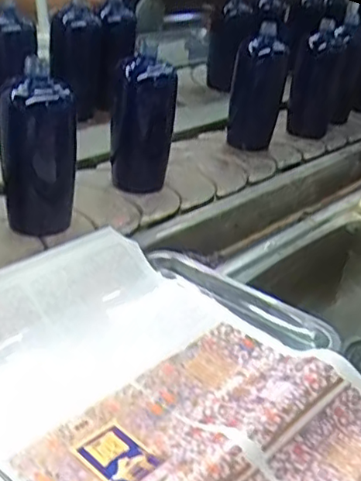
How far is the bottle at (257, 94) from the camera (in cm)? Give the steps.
Endpoints: (268, 20), (247, 151)
Actual size: about 22.7 cm
Apparent size = sqrt((268 - 247)^2 + (151 - 20)^2) = 133 px
Focal length: about 620 px
Distance from the camera = focal length * actual size / apparent size = 620 * 22.7 / 133 = 105.8 cm
